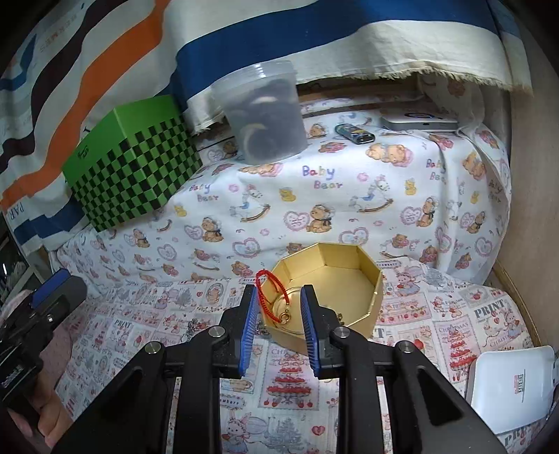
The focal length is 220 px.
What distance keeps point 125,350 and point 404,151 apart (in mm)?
432

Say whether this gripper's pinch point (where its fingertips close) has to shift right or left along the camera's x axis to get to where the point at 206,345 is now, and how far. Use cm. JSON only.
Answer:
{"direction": "left", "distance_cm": 2.8}

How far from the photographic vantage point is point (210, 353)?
0.215 ft

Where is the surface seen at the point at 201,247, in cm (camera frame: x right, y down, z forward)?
(-10.6, 1.7, 27.8)

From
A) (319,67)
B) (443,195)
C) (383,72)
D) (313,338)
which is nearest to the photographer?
(313,338)

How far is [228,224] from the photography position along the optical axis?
9.86 inches

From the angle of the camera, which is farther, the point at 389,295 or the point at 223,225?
the point at 223,225

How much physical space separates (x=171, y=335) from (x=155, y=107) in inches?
11.92

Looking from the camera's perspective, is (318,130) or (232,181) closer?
(232,181)

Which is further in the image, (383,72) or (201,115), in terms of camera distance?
(201,115)

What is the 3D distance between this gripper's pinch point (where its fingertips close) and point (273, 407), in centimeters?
11.6

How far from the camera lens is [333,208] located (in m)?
0.222

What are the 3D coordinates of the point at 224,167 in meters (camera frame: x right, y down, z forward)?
(-0.065, -0.082, 0.241)

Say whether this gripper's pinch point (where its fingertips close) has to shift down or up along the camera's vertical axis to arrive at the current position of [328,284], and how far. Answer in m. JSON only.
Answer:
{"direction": "down", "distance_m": 0.021}

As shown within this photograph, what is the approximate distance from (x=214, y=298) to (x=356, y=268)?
19.2cm

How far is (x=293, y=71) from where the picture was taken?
0.172 m

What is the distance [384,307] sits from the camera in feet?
0.651

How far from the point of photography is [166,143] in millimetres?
232

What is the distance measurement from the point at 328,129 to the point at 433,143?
0.144 meters

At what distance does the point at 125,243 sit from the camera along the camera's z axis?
11.54 inches

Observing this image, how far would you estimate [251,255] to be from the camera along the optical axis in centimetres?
27.3

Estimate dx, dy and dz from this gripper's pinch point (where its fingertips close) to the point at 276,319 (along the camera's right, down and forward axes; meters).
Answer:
(-0.005, 0.047, 0.073)

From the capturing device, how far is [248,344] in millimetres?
79

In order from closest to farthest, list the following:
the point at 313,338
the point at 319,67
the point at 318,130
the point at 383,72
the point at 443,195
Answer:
1. the point at 313,338
2. the point at 383,72
3. the point at 443,195
4. the point at 319,67
5. the point at 318,130

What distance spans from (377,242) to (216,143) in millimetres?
272

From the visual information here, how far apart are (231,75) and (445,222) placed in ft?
0.912

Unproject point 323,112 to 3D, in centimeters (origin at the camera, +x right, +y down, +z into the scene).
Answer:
(6.1, -17.1, 25.9)
